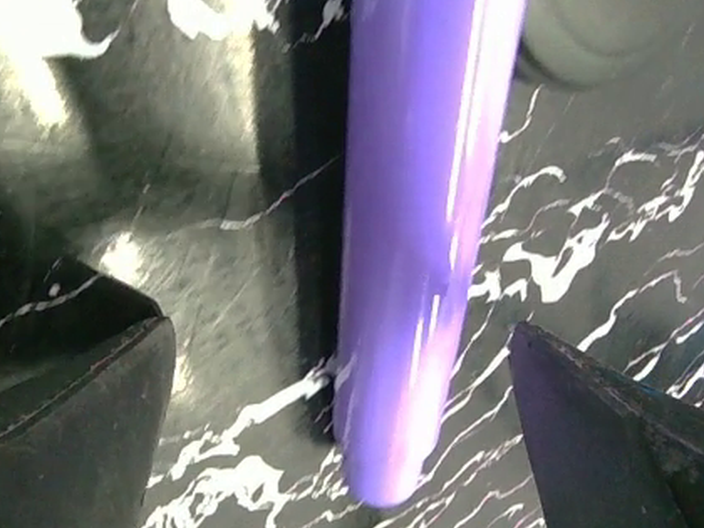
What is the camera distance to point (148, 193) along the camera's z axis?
135 millimetres

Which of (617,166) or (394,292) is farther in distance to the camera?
(617,166)

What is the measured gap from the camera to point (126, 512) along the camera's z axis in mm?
121

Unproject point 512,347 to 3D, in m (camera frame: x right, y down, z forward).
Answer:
(0.037, 0.019, 0.151)

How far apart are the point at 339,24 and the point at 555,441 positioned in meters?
0.098

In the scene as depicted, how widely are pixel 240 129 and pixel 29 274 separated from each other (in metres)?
0.052

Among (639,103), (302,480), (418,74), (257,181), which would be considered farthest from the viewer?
(639,103)

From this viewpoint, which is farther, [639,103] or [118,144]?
[639,103]

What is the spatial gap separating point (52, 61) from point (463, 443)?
0.668 feet

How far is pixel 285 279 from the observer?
0.167 meters

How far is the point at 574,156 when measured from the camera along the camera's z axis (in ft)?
0.730

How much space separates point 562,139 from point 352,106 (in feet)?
0.342

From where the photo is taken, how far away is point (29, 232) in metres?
0.124

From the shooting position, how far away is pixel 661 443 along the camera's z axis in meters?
0.081

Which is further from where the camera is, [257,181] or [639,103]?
[639,103]

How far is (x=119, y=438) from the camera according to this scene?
11.7 cm

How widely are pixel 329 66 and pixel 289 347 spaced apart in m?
0.075

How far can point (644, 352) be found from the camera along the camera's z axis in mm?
333

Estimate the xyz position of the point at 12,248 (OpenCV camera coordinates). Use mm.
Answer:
(-64, -3, 123)

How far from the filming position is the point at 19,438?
8.1cm

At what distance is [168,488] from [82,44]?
115 millimetres

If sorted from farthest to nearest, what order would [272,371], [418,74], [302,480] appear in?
[302,480]
[272,371]
[418,74]

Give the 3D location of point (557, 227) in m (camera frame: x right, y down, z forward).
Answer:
(0.073, -0.013, 0.234)
